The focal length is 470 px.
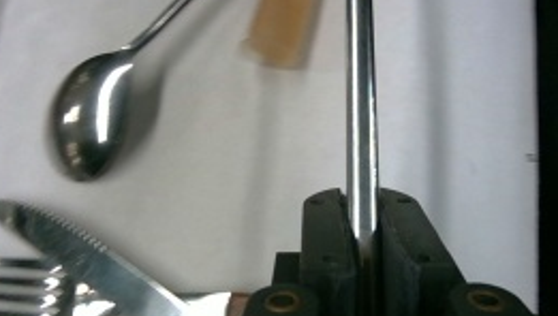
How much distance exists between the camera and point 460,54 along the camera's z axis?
16.8cm

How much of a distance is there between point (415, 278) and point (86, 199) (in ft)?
0.477

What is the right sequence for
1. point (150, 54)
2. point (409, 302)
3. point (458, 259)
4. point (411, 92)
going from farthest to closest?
1. point (150, 54)
2. point (411, 92)
3. point (458, 259)
4. point (409, 302)

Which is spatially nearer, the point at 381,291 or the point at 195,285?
the point at 381,291

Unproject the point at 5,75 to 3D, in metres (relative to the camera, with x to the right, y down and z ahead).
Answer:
(-0.114, -0.034, 0.208)

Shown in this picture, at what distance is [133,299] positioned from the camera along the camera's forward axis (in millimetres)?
158

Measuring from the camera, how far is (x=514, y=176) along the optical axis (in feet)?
0.495

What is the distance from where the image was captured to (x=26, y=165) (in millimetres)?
192

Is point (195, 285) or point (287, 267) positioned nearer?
point (287, 267)

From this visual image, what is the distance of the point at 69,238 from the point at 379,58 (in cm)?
13.0

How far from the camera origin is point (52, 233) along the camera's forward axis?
0.561 feet

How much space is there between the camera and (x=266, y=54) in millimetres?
174

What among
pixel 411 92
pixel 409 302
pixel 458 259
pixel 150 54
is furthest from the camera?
pixel 150 54

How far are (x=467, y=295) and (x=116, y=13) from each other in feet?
0.613

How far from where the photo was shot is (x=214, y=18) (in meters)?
0.195

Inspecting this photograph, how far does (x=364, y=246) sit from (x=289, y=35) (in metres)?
0.104

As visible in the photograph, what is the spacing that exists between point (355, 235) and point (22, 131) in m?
0.161

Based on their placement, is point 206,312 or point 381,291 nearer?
point 381,291

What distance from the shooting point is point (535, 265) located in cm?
14.1

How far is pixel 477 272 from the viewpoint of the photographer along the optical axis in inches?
5.68

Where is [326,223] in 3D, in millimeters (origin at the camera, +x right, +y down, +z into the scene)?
(10, 13, 92)

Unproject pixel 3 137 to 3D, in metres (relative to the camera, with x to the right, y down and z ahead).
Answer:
(-0.111, -0.008, 0.199)

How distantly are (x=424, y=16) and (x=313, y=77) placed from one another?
4.8 cm
